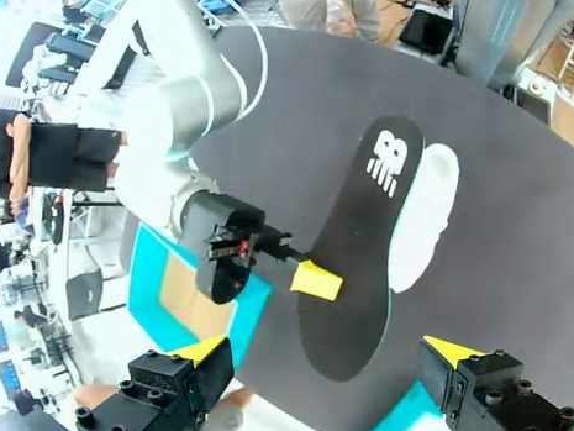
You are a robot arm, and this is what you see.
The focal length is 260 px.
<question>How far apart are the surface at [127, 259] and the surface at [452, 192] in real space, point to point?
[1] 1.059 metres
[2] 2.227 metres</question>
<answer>1</answer>
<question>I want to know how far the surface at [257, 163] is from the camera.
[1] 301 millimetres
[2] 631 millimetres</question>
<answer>2</answer>
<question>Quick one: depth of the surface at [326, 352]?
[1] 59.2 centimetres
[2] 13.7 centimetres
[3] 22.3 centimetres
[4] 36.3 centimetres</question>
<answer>3</answer>
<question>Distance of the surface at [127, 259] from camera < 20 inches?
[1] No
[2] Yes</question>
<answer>1</answer>
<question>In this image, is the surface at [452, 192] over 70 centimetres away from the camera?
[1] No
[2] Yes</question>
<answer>1</answer>
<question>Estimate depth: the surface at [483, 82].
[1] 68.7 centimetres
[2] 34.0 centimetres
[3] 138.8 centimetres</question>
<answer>1</answer>
